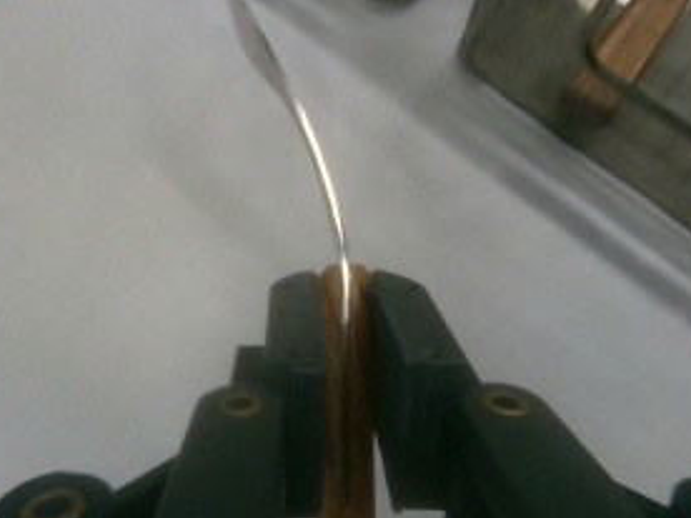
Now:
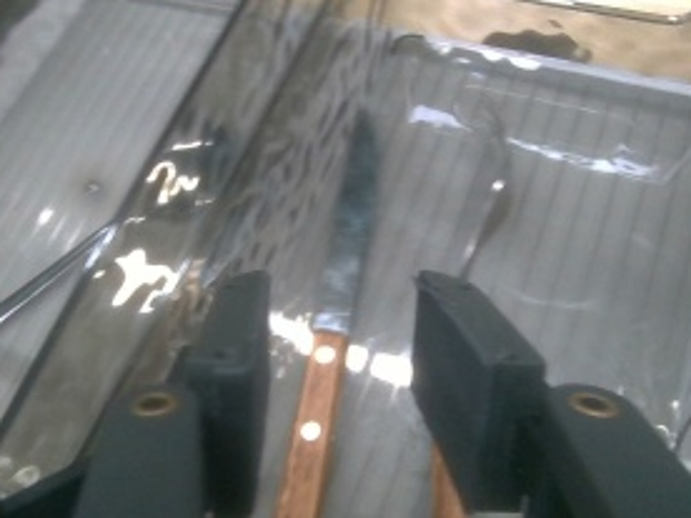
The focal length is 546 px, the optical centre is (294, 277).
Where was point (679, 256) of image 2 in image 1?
out of view
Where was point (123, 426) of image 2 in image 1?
on the gripper
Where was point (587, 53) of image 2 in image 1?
out of view
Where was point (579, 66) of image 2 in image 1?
out of view
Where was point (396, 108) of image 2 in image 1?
out of view
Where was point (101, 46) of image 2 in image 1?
out of view
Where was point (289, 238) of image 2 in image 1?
out of view
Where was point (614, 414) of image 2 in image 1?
on the gripper
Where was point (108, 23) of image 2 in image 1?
out of view
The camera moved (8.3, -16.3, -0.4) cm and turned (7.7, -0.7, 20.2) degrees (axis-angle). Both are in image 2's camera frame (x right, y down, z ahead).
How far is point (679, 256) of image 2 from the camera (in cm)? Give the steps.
In image 1: out of view, so can't triangulate
Estimated depth: about 20.3 cm
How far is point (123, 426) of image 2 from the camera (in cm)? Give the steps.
In image 1: it moves with the camera, so can't triangulate
Estimated depth: about 6.7 cm
